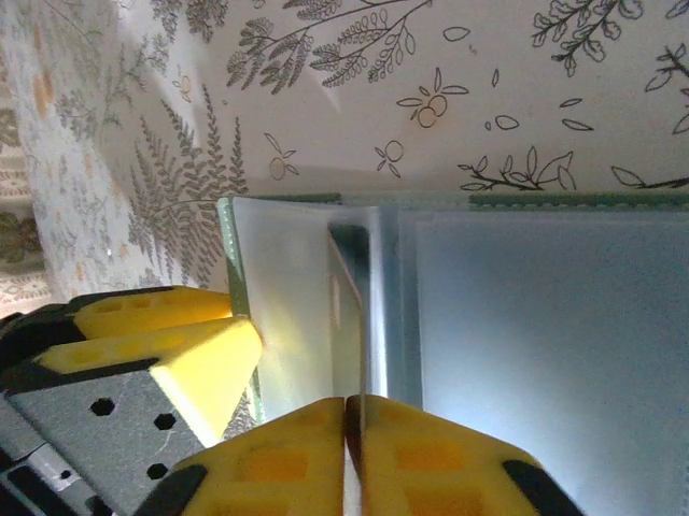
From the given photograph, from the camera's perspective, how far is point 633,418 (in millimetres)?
80

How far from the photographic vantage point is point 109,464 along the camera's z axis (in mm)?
121

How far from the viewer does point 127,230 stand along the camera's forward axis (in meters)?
0.274

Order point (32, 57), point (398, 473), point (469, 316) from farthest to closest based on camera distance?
point (32, 57) > point (469, 316) > point (398, 473)

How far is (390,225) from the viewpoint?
0.367ft

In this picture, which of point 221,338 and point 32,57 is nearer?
point 221,338

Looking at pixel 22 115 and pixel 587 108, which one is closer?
pixel 587 108

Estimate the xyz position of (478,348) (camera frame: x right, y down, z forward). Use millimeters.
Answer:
(31, 22, 99)

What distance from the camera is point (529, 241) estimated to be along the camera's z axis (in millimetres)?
86

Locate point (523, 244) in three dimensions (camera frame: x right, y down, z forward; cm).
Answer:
(3.6, -0.3, 8.7)

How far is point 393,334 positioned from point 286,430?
5.0 cm

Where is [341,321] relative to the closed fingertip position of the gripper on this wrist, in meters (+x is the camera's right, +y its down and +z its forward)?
(-0.003, -0.015, 0.039)

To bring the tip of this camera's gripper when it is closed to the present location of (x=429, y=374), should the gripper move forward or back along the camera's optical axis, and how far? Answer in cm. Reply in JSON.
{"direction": "forward", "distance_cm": 1.8}

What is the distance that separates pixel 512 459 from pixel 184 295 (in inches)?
5.54

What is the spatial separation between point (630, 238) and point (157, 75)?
208 mm

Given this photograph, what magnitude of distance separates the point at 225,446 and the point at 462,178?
0.074 meters

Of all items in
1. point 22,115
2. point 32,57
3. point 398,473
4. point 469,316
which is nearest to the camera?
point 398,473

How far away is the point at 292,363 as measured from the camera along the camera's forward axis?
6.16 inches

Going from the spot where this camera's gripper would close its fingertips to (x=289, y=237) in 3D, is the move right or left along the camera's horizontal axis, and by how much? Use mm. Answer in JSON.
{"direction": "left", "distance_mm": 21}

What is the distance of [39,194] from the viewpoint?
0.464m

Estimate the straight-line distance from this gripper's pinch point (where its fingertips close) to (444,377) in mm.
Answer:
28

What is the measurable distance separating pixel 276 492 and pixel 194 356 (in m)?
0.079

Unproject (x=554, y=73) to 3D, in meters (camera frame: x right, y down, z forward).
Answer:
(0.040, -0.036, 0.080)

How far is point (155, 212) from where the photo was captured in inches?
9.20

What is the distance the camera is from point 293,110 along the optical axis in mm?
136

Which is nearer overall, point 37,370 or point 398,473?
point 398,473

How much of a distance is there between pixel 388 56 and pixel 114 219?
9.87 inches
